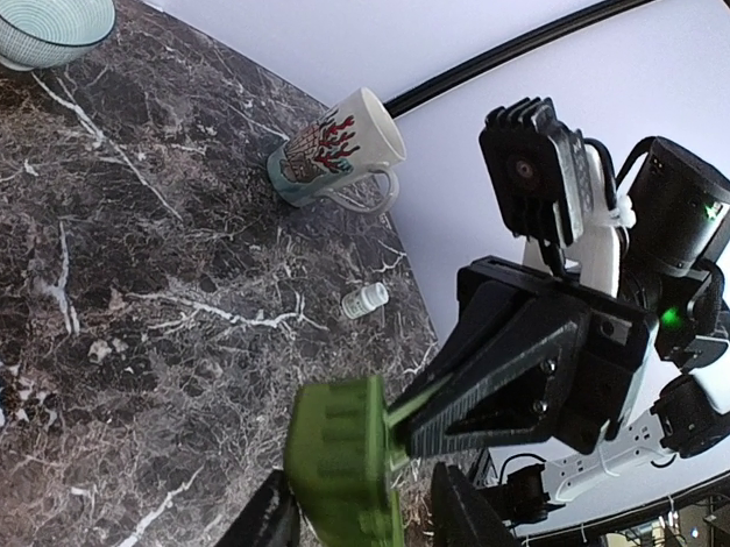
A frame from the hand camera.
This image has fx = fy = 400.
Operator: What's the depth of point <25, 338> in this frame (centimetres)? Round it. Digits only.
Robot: 15
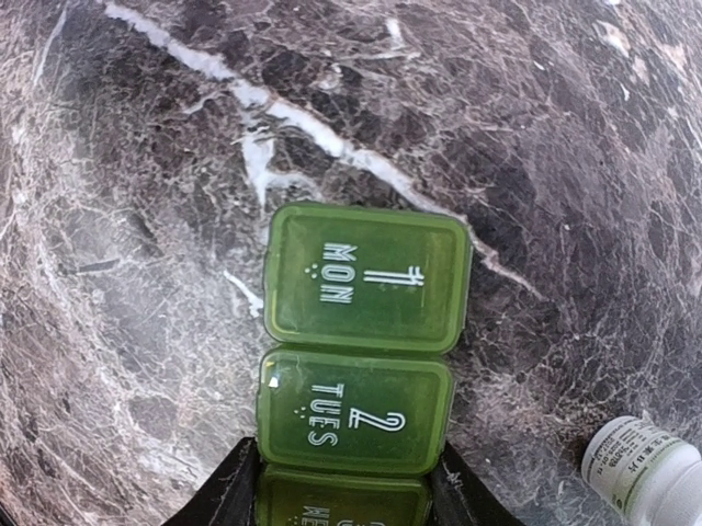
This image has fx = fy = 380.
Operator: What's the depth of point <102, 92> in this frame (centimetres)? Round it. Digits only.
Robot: 10
